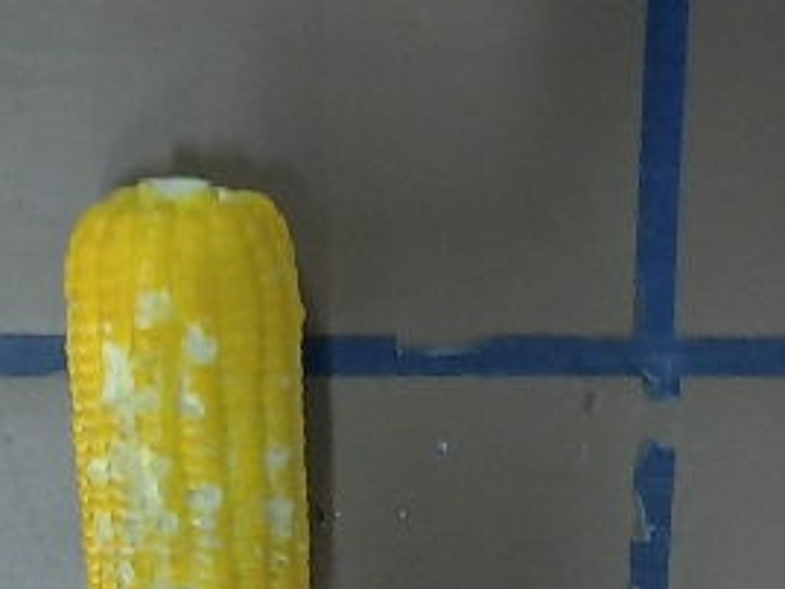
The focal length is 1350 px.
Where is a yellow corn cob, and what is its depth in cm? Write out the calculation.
Position in the image: (182, 260)
Edge pixels: (88, 574), (306, 565)
Apparent span = √((306 - 88)² + (574 - 565)²) = 218 px
Real span ≈ 4.7 cm
Distance from the camera = focal length · real span / apparent span = 1350 · 4.7 / 218 = 29.1 cm
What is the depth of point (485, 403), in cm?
32.6
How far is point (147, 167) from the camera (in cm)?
31.2
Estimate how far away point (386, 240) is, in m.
0.317
